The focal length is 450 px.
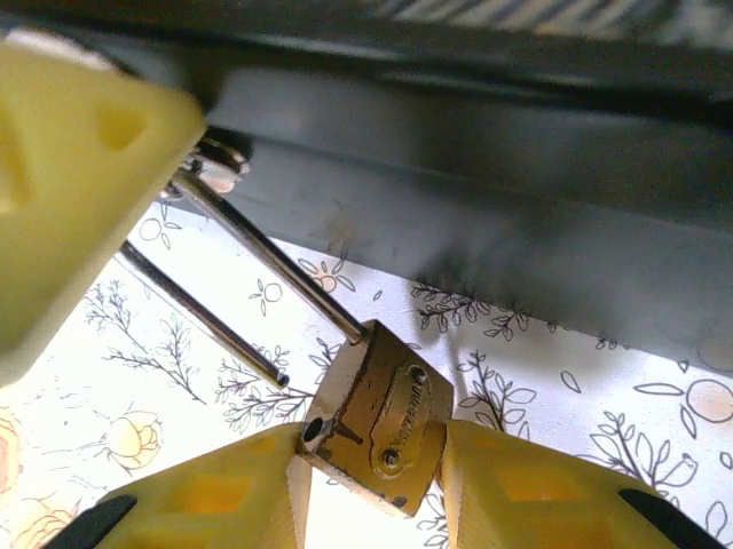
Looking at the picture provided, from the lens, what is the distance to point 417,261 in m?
0.10

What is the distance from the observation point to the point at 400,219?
0.08m

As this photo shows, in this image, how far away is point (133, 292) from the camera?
0.465 ft

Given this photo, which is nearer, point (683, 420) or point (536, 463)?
point (536, 463)

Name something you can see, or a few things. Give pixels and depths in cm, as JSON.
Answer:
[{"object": "padlock", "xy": [378, 418], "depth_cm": 8.2}]

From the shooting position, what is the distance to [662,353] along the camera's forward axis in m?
0.10

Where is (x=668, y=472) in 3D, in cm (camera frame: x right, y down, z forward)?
(6.3, 4.2, 9.3)

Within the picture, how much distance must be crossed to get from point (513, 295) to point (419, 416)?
1.32 inches

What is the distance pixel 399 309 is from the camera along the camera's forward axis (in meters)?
0.12

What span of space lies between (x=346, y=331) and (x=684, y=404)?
0.07m

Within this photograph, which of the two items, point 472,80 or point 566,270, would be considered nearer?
point 472,80

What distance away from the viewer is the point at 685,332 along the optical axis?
80 mm

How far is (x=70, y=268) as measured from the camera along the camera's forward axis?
0.04 m

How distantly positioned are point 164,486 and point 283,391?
0.05 m

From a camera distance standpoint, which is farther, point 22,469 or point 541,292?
point 22,469

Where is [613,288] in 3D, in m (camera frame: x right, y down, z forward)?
(0.041, 0.002, 0.074)

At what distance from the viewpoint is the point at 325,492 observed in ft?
0.36

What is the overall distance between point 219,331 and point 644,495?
73 millimetres
